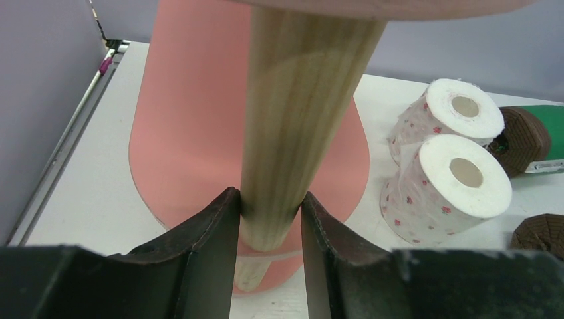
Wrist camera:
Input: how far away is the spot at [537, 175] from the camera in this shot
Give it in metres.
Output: 0.488
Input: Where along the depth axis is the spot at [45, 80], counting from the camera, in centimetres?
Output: 41.1
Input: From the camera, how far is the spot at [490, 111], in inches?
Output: 15.5
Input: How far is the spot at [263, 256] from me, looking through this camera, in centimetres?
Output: 17.2
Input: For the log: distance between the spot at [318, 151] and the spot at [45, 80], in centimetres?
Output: 48.6
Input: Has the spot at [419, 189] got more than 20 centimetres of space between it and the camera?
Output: Yes.
